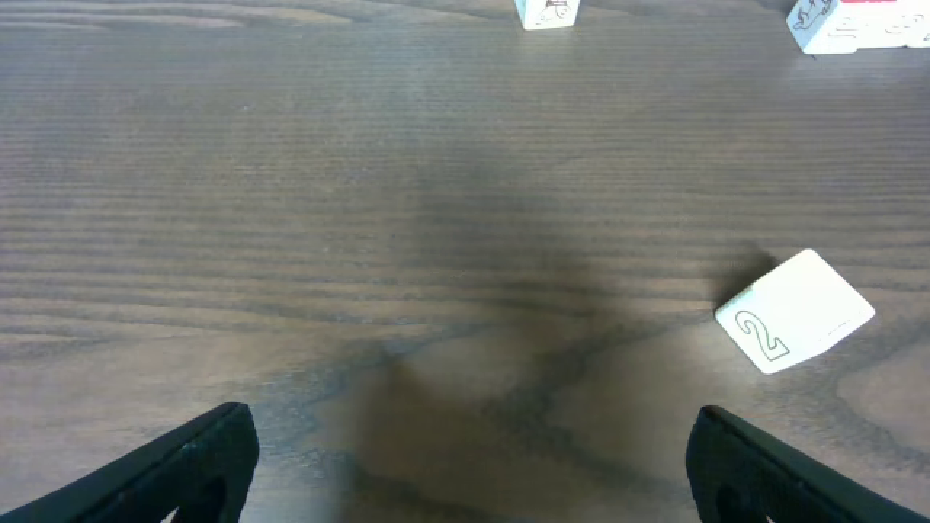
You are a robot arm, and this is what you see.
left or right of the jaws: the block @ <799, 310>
Right.
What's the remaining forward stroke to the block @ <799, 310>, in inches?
About 2.6 inches.
